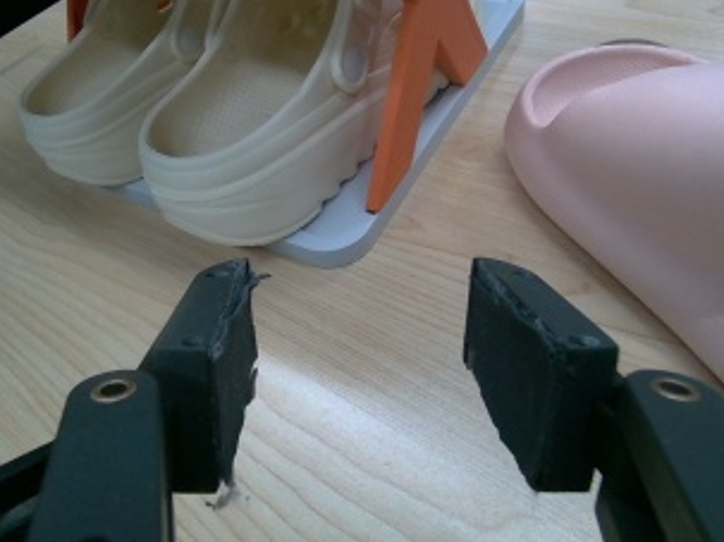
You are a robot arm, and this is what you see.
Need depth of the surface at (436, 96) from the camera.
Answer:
30 cm
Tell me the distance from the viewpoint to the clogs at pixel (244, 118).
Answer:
26 cm
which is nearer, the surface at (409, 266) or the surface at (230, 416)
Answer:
the surface at (230, 416)
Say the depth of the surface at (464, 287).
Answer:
23 cm
